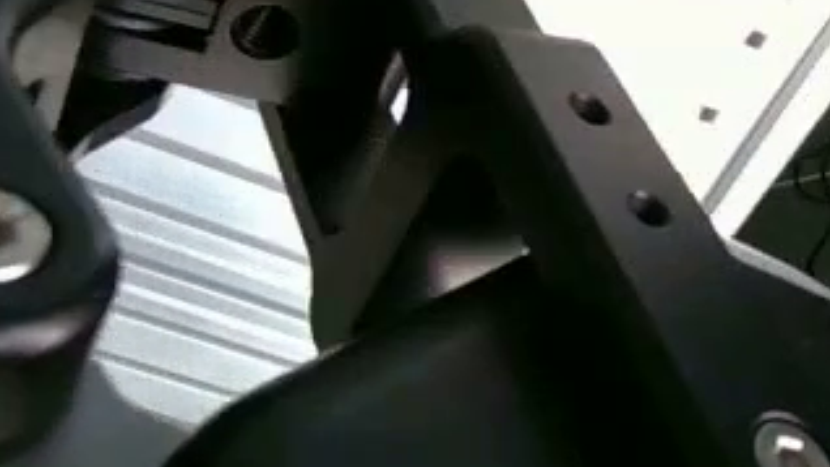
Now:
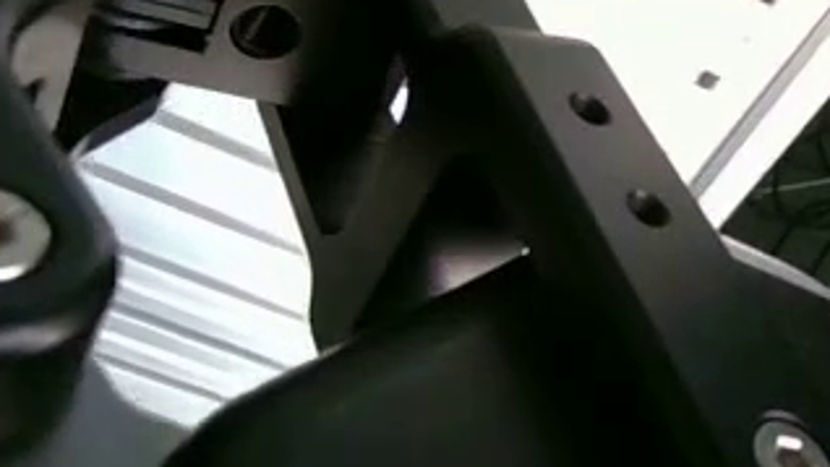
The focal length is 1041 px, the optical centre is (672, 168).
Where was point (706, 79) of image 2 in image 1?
[754, 38]
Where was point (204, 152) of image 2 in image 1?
hidden
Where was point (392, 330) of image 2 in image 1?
on the gripper
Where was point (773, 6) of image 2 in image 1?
out of view
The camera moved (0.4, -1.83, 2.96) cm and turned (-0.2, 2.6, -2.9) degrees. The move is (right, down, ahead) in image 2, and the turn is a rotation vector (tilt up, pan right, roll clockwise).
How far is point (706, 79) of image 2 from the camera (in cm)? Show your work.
Match in image 1: (754, 38)
Lens distortion: small
Without the rotation = (754, 38) rotated by (0.2, -2.6, 2.9) degrees = (713, 38)
Parallax in y = 38 - 79 = -41 px
Pixels from centre = 38 - 168 = -130 px
Depth = (focal length * move down - pixels from centre * move ahead) / parallax = (1041 * (-1.83) - (-130) * 2.96) / (-41) = (-1905.03 - (-384.8)) / (-41) = -1520.23 / (-41) = 37.1 cm
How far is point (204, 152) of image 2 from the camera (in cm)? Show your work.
Match in image 1: hidden, so can't triangulate
Estimated depth: about 39.4 cm
